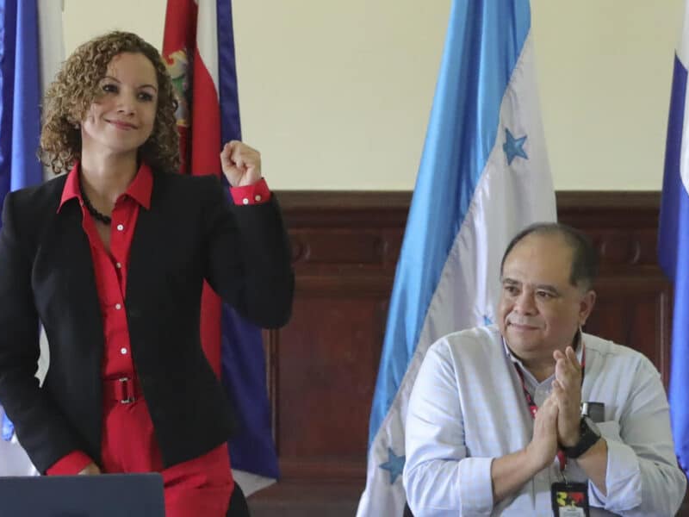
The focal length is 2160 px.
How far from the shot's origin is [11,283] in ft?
13.7

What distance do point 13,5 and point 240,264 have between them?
2.59m

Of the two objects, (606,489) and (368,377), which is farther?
(368,377)

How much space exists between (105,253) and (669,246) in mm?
2826

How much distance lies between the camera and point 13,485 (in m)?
3.11

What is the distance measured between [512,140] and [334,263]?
291 cm

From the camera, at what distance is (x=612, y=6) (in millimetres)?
9307

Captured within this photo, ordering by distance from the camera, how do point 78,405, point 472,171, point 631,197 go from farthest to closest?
point 631,197 → point 472,171 → point 78,405

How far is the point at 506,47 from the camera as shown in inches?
252

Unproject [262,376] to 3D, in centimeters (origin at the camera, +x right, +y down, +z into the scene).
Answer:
(-25, 36, 662)

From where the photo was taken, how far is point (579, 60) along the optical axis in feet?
30.6

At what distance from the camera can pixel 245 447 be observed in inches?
259

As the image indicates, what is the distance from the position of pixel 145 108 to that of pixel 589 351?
3.80 ft

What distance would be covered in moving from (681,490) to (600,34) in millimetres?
5055

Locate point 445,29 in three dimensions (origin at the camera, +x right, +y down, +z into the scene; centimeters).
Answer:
(44, -99, 937)

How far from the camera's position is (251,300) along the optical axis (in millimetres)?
4181

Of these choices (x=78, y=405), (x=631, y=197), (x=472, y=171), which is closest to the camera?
(x=78, y=405)

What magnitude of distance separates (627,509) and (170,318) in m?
1.00

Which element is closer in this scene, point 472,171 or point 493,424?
point 493,424

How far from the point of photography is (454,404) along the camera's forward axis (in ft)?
15.0

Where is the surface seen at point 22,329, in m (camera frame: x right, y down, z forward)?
(-0.63, 0.14, 4.23)

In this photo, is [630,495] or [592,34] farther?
[592,34]

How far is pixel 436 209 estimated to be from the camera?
20.8 feet
